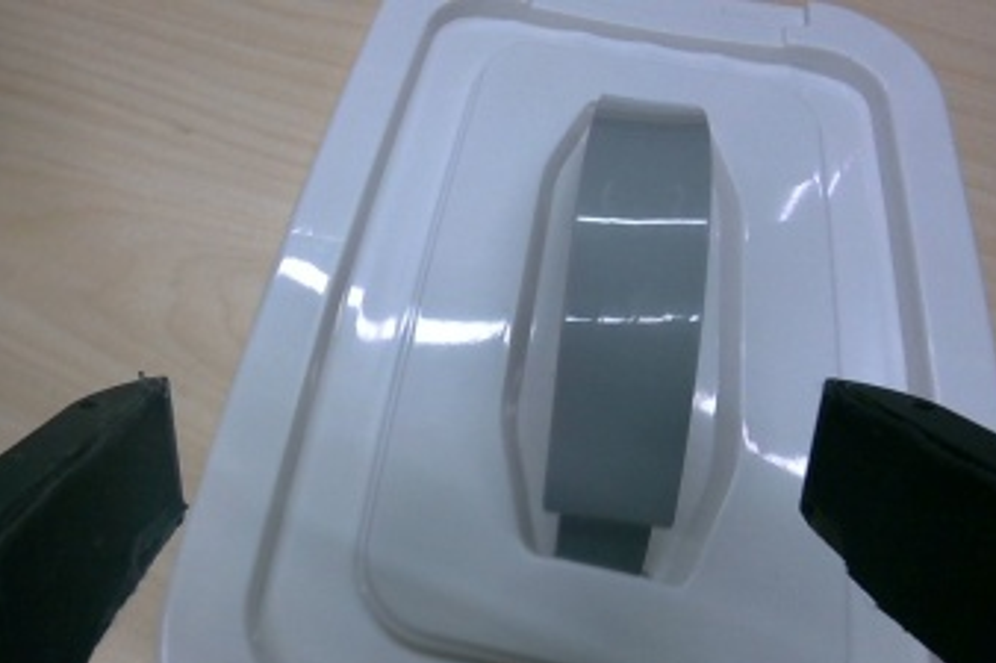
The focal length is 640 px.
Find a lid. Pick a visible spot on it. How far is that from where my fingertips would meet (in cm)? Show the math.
Where the fingertips would meet: pixel (482, 390), depth ≈ 11.2 cm
Lid: pixel (384, 584), depth ≈ 13.6 cm
Ahead = object depth - fingertip depth = 13.6 - 11.2 = 2.4 cm
Right of the fingertips ≈ -1.9 cm
Down from the fingertips ≈ 4.3 cm
Straight-line distance = √(ahead² + right² + down²) = √(2.4² + (-1.9)² + 4.3²) = 5.3 cm
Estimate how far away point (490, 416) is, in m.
0.149
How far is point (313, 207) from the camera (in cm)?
17.1
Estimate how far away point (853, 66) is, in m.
0.190
